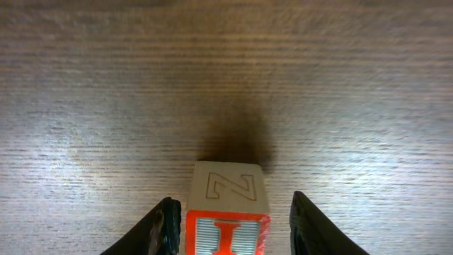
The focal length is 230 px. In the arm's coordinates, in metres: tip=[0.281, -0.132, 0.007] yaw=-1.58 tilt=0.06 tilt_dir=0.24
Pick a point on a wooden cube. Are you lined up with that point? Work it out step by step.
Wooden cube: pixel (228, 219)
Going straight down, the gripper lands at: (224, 209)
Gap right in the image ≈ 0.002 m
Gap up in the image ≈ 0.006 m, after correcting for the viewing angle (in raw pixels, the point is below the landing spot)
Image right, in the arm's axes = (cos(yaw), sin(yaw)) = (cos(-1.58), sin(-1.58)) = (-0.009, -1.000)
Image up, in the arm's axes = (-sin(yaw), cos(yaw)) = (1.000, -0.009)
Move = gap right · image right + gap up · image up = 0.002 · (-0.009, -1.000) + 0.006 · (1.000, -0.009) = (0.006, -0.002) m
Target = tip + move = (0.281, -0.132) + (0.006, -0.002) = (0.287, -0.134) m
Length of the move = √(0.006² + (-0.002)²) = 0.006 m
Lined up (within 0.02 m)? 0.006 < 0.02, so yes
